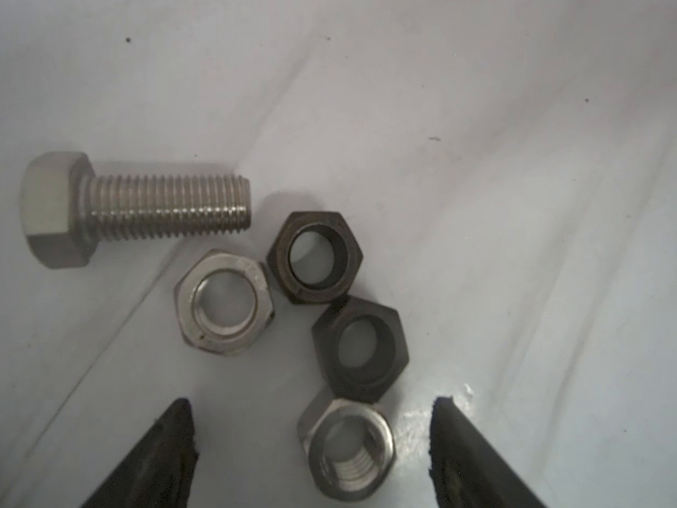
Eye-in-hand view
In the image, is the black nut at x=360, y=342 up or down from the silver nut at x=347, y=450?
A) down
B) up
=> B) up
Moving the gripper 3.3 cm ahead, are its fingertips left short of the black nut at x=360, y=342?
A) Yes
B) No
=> B) No
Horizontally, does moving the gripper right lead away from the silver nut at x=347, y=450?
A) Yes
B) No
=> B) No
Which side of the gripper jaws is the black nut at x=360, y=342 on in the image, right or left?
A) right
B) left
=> A) right
